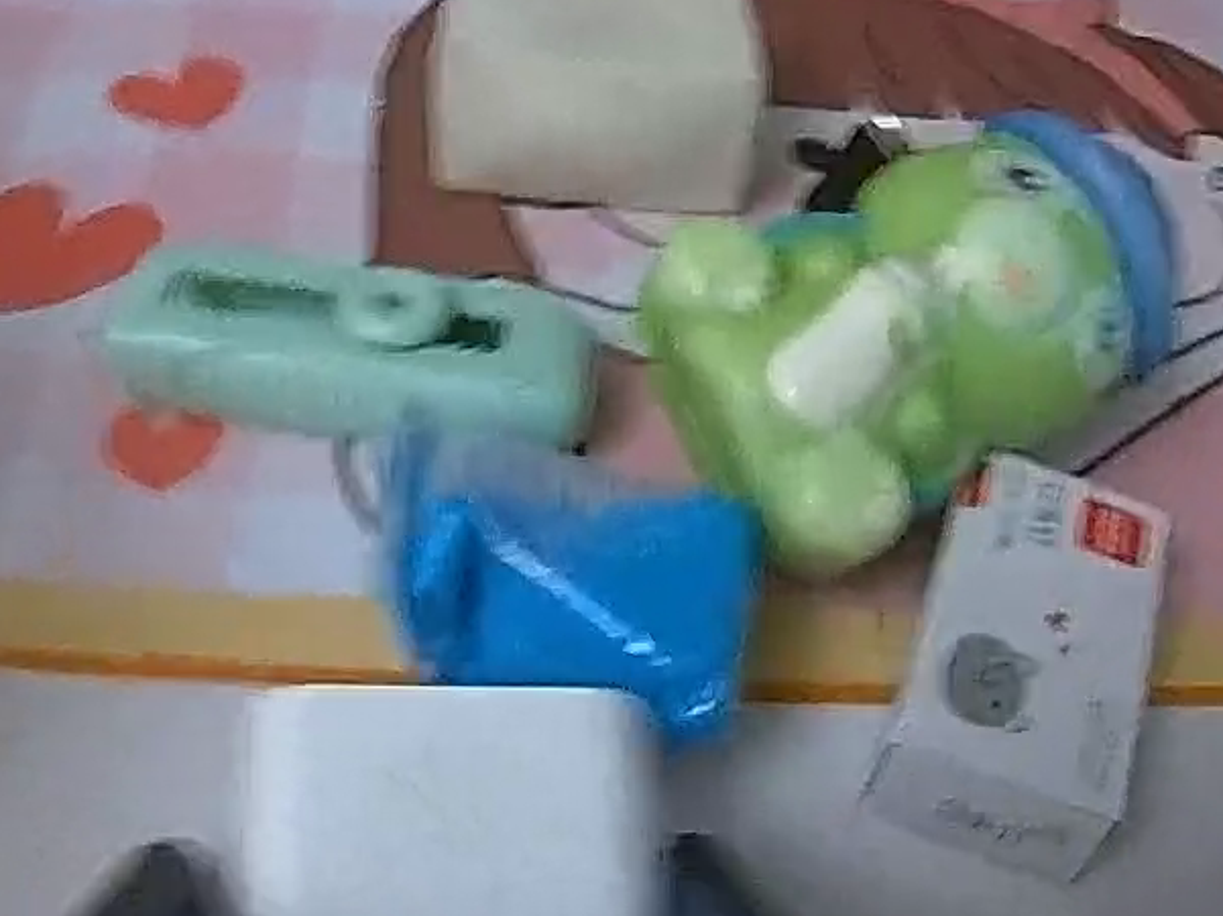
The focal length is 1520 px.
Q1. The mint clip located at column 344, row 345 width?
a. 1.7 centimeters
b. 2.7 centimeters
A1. b

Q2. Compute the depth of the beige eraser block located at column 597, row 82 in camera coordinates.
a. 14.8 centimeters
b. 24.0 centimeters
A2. b

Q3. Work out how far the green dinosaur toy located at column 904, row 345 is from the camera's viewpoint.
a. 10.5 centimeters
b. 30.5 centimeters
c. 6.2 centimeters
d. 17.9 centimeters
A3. d

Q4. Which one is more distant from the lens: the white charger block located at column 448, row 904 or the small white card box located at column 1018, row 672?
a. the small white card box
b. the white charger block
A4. a

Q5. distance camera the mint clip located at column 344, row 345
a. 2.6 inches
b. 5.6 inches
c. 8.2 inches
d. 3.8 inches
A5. c

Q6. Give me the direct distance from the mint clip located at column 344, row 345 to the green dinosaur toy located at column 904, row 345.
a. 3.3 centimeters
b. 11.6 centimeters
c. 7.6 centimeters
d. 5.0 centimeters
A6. c

